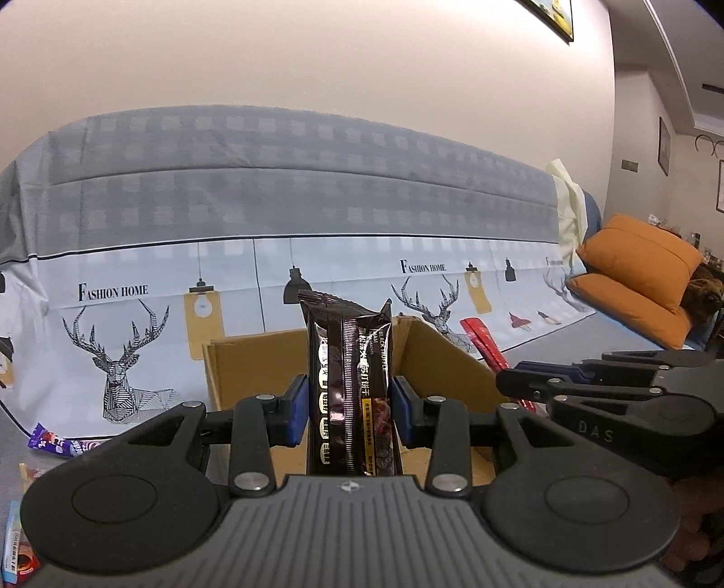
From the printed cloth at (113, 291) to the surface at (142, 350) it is 112mm.
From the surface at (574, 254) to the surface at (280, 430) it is 1425mm.
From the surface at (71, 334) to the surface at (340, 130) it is 639mm.
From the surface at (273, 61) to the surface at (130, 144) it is 394mm.
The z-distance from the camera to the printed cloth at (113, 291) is 451mm.
